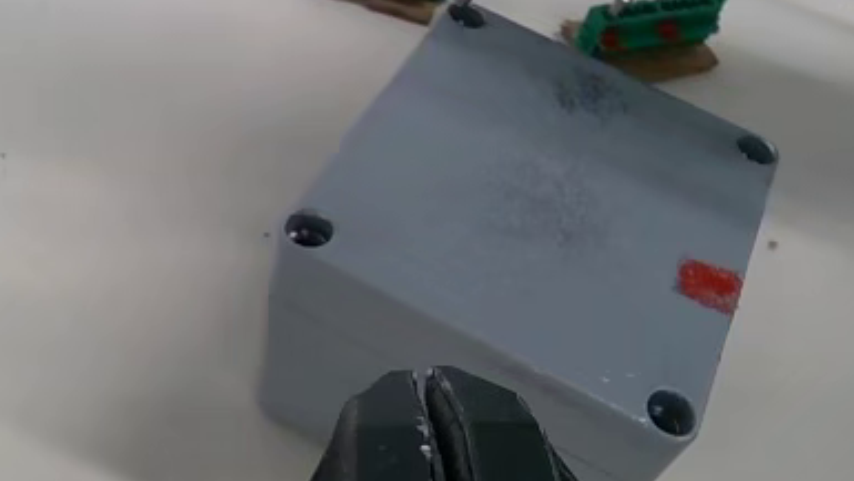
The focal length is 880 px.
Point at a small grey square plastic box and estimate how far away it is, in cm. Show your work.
Pixel: (529, 220)
Edges: (304, 195), (729, 321)
Apparent size = √((729 − 304)² + (321 − 195)²) = 443 px
True size ≈ 7.2 cm
Depth = focal length × true size / apparent size = 880 × 7.2 / 443 = 14.3 cm
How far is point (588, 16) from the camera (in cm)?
26.2
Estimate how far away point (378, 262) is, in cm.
13.4
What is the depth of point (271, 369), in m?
0.163
